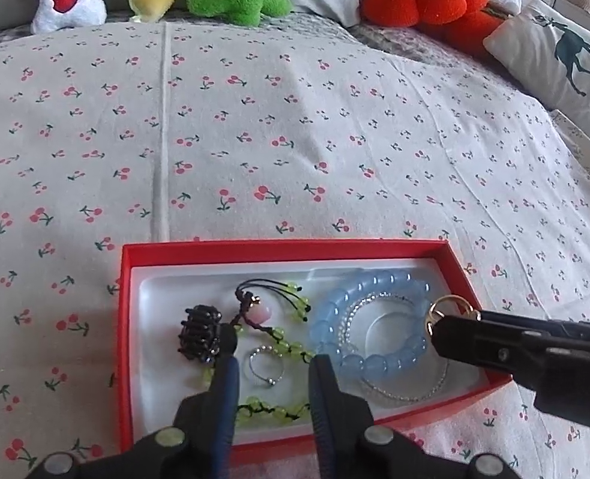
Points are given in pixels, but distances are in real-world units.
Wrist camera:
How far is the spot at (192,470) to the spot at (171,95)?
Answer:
approx. 12 inches
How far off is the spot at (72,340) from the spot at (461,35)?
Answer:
approx. 35 inches
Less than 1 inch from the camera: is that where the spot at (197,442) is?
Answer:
no
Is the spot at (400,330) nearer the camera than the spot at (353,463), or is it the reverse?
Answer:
the spot at (353,463)
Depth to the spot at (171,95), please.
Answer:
approx. 12 inches
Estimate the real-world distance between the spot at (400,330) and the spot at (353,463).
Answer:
approx. 5 inches
